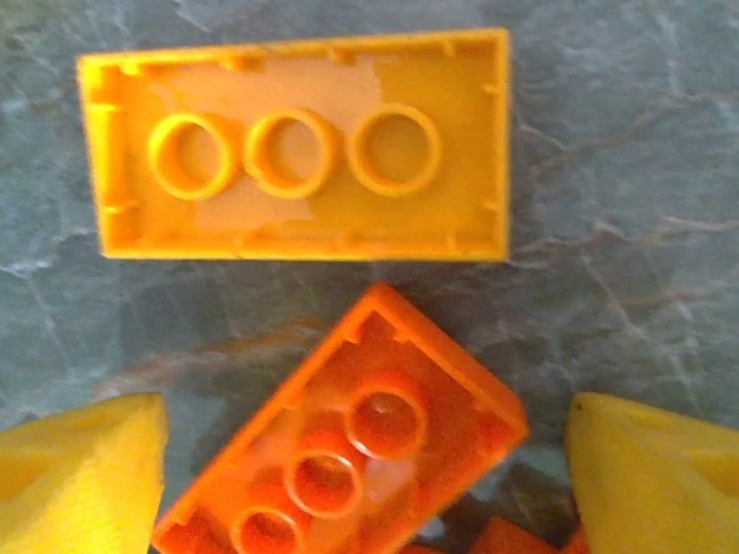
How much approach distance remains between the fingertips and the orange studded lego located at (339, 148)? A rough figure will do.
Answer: About 1 centimetre.
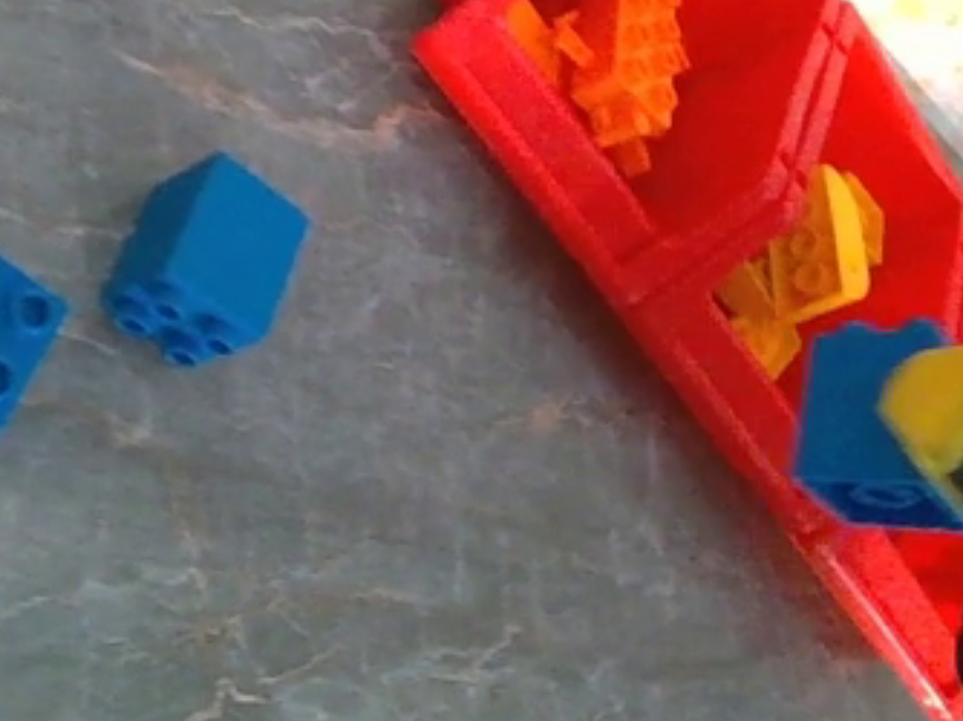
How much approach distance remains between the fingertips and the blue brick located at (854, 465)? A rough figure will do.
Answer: About 14 centimetres.
